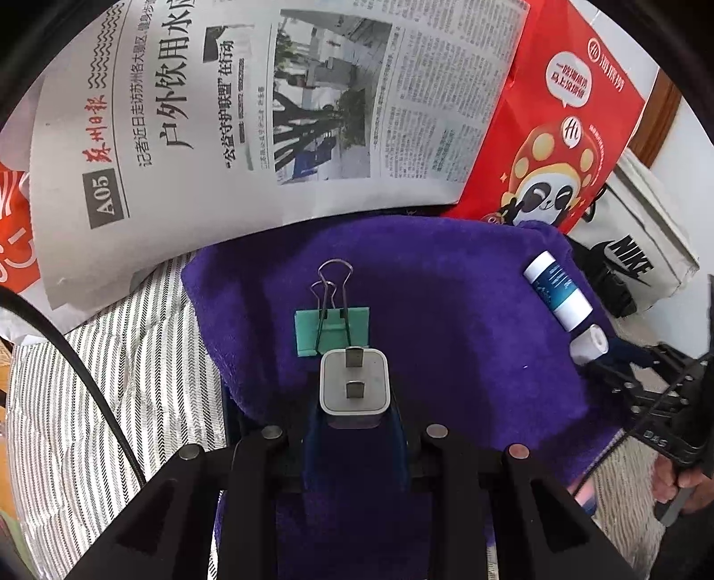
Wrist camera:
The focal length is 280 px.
(1) Along the viewing direction, how far away is the purple towel located at (446, 321)? Round it.
Solution: 18 centimetres.
(2) How much further from the camera does the green binder clip located at (333, 333) appear to be than the white charger plug located at (354, 387)? Round it.
Solution: 6 centimetres.
(3) Length of the straight line joining the purple towel located at (446, 321) and the white charger plug located at (354, 387)? Round it.
Solution: 11 centimetres.
